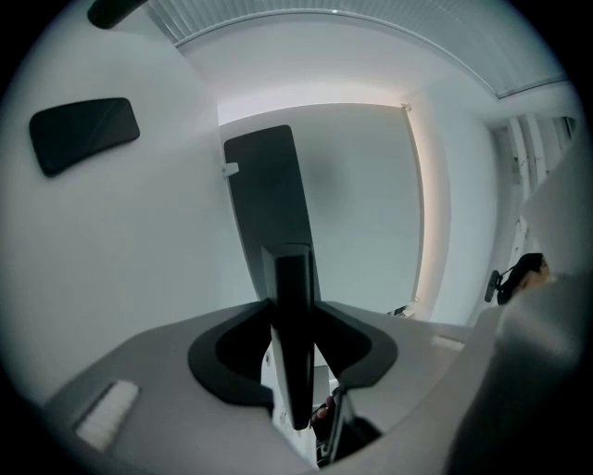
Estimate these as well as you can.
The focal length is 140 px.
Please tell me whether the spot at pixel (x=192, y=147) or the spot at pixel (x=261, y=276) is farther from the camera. The spot at pixel (x=261, y=276) is deeper.
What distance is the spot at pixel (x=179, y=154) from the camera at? It's roughly 21.7cm from the lens.
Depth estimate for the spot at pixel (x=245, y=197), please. About 43.8cm from the camera.
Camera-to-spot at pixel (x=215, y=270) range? Looks like 31.1cm.
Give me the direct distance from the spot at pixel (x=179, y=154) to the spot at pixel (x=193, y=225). It's about 15.8cm.
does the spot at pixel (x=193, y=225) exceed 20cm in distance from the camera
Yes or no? yes
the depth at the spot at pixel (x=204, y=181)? I'd estimate 31.0cm.
